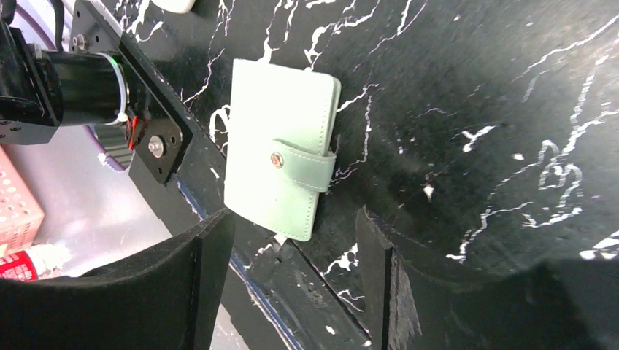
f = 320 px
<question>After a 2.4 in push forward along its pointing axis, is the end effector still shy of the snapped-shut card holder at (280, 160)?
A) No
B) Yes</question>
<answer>A</answer>
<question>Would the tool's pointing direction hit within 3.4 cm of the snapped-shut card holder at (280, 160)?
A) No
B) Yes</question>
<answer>B</answer>
